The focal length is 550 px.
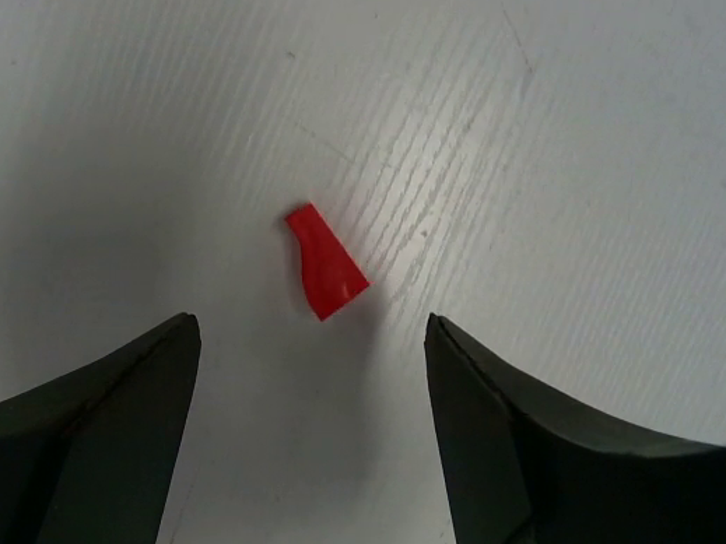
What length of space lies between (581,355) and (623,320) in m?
0.02

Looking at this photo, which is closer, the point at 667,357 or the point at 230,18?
the point at 230,18

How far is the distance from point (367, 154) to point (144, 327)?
0.302ft

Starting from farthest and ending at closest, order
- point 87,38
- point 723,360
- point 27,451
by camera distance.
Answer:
1. point 723,360
2. point 87,38
3. point 27,451

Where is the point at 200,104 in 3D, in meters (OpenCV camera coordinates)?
(-0.051, -0.053, 0.168)

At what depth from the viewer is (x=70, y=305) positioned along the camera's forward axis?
0.17m

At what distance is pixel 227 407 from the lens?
18.3cm

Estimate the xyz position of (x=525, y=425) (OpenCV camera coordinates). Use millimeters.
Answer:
(23, 22, 80)

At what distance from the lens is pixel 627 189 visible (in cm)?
19.4

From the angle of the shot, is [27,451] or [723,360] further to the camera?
[723,360]

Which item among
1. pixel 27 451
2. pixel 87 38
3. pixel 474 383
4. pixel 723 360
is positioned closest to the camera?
pixel 27 451

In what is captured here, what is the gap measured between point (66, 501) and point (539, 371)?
16.1 cm

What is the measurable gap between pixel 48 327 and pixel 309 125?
0.349 ft

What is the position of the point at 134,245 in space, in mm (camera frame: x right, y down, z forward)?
(-73, -9, 171)

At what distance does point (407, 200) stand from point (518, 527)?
120 millimetres

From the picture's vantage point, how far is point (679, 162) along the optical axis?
0.642 ft

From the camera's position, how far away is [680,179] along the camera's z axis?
197mm

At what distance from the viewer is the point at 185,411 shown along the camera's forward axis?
14.0 cm

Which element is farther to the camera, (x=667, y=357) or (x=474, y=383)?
(x=667, y=357)

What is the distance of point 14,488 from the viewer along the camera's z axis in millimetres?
63

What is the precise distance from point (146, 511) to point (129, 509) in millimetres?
11

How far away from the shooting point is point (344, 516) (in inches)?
7.66

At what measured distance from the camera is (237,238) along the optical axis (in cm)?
17.6
